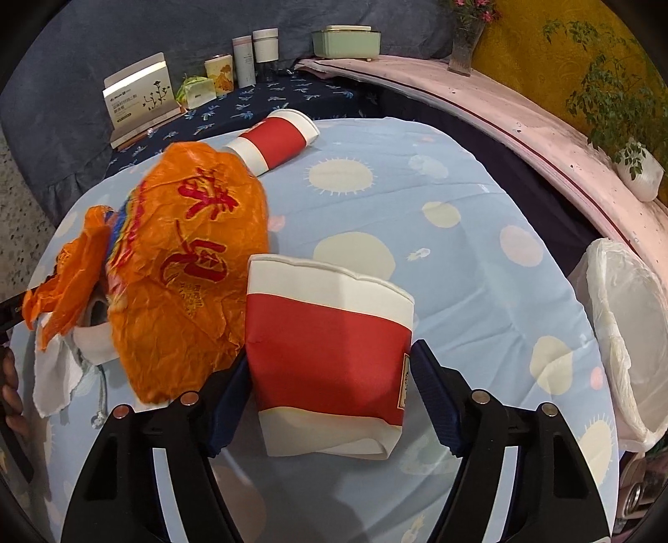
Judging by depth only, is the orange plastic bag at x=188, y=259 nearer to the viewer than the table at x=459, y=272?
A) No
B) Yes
B
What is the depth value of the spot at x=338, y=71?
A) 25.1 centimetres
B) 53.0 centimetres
B
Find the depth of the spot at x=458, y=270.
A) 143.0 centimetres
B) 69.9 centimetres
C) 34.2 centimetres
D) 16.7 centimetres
D
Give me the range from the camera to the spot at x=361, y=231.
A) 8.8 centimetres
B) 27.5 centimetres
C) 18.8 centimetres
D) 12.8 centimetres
C
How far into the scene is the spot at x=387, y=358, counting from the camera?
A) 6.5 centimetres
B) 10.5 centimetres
B
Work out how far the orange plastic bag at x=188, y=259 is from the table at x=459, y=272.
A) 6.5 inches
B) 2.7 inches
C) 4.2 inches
A
